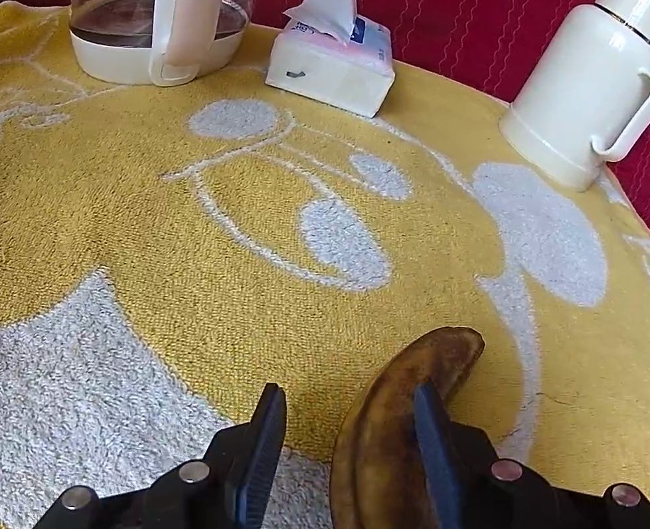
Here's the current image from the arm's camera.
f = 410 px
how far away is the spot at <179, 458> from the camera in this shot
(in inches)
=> about 4.5 inches
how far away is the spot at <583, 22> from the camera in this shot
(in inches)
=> about 10.9 inches
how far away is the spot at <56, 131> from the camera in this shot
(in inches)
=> about 7.4 inches
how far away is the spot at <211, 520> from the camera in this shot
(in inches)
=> about 2.6 inches
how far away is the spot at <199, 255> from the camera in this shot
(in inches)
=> about 6.7 inches
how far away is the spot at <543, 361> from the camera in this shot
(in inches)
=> about 7.4 inches
